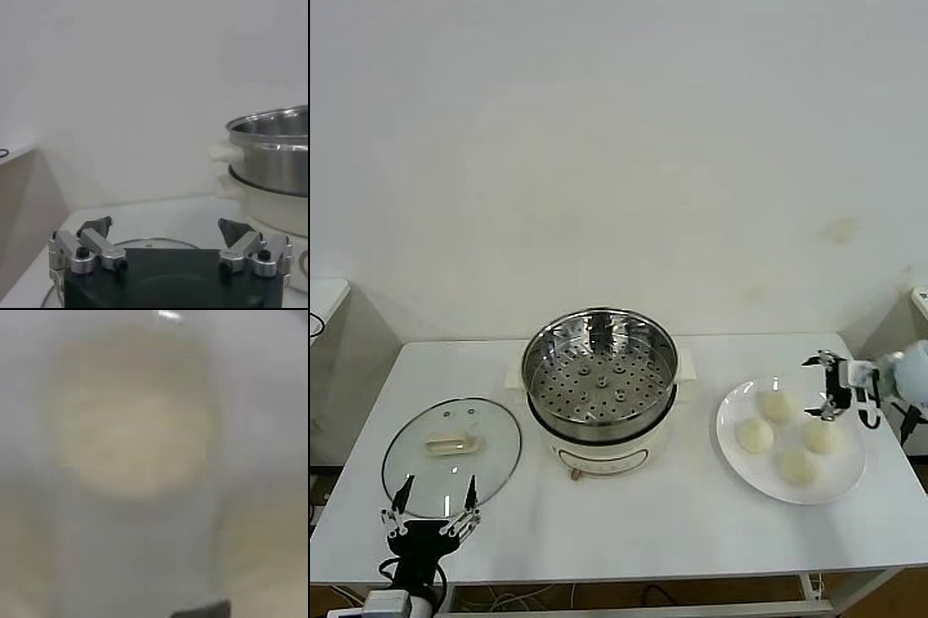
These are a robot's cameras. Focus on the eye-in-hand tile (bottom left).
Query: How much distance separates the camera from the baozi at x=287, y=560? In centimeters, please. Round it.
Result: Approx. 34 cm.
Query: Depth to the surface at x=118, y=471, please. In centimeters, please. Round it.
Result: Approx. 32 cm.
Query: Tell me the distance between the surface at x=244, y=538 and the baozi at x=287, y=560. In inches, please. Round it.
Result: Approx. 1 in.
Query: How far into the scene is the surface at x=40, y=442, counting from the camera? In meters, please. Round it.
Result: Approx. 0.31 m.
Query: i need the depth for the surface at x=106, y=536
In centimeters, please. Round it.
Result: Approx. 32 cm.
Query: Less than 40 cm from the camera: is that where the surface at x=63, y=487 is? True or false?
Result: True.
